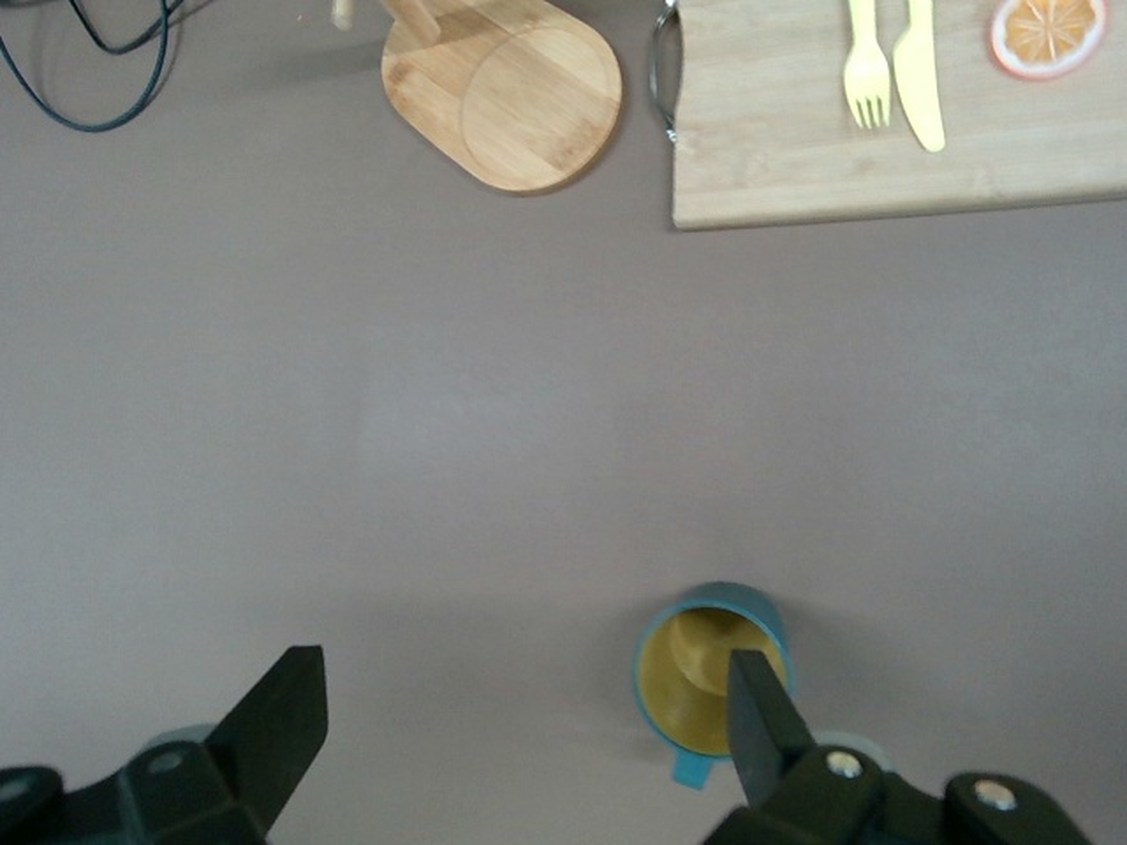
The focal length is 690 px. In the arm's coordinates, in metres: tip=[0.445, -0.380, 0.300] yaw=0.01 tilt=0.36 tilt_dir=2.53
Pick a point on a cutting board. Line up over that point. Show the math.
Cutting board: at (772, 150)
Going straight down, the gripper lands at: (690, 572)
Error right in the picture ~ 0.068 m
Error up in the picture ~ 0.275 m
Picture right, in the arm's axes = (cos(yaw), sin(yaw)) = (cos(0.01), sin(0.01)) = (1.000, 0.010)
Picture up, in the arm's axes = (-sin(yaw), cos(yaw)) = (-0.010, 1.000)
Move = error right * picture right + error up * picture up = 0.068 * (1.000, 0.010) + 0.275 * (-0.010, 1.000) = (0.065, 0.276) m
Goal = tip + move = (0.445, -0.380) + (0.065, 0.276) = (0.510, -0.104) m
Distance to move = sqrt(0.065**2 + 0.276**2) = 0.284 m
Lined up before the move (within 0.02 m)? 0.284 >= 0.02, so no
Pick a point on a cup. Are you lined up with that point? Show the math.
Cup: at (717, 617)
Going straight down, the gripper lands at: (690, 572)
Error right in the picture ~ 0.019 m
Error up in the picture ~ -0.027 m
Picture right, in the arm's axes = (cos(yaw), sin(yaw)) = (cos(0.01), sin(0.01)) = (1.000, 0.010)
Picture up, in the arm's axes = (-sin(yaw), cos(yaw)) = (-0.010, 1.000)
Move = error right * picture right + error up * picture up = 0.019 * (1.000, 0.010) + (-0.027) * (-0.010, 1.000) = (0.019, -0.027) m
Goal = tip + move = (0.445, -0.380) + (0.019, -0.027) = (0.464, -0.407) m
Distance to move = sqrt(0.019**2 + (-0.027)**2) = 0.033 m
Lined up (within 0.02 m)? 0.033 >= 0.02, so no
